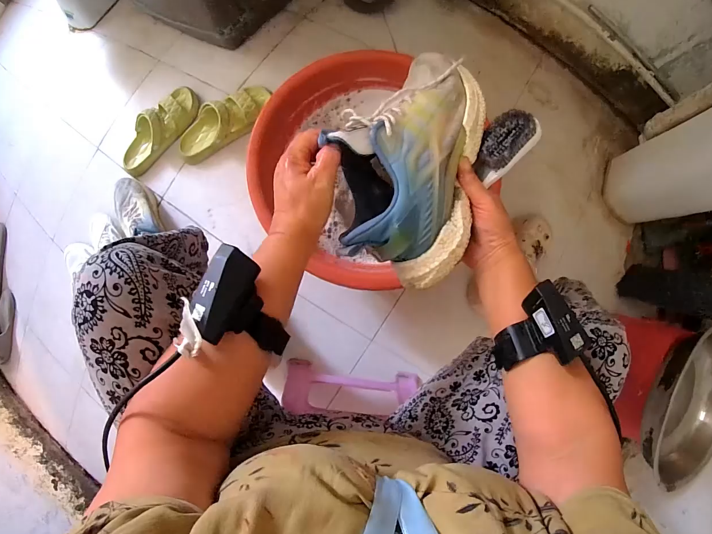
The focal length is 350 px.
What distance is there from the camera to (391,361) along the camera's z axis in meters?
0.767

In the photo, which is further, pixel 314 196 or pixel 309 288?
pixel 309 288

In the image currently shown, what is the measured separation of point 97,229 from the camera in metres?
0.687

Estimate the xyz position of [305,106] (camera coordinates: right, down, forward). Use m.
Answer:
(-0.101, -0.316, 0.639)

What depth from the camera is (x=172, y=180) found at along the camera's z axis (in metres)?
0.756

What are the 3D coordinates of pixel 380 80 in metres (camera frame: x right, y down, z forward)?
(0.049, -0.388, 0.659)

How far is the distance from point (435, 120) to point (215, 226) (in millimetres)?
586

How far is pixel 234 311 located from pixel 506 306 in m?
0.244

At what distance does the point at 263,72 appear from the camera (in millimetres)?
757

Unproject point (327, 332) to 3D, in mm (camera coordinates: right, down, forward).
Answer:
(-62, 141, 745)

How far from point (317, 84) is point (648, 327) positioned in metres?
1.105

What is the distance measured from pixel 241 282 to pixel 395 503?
191 mm

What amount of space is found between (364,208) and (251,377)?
0.690ft

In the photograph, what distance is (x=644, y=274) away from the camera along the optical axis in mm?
787

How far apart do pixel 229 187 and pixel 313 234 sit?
1.768 ft

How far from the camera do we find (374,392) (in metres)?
0.668

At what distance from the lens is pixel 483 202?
34.0cm

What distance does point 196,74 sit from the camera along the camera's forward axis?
72.8cm

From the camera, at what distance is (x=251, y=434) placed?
0.322 m
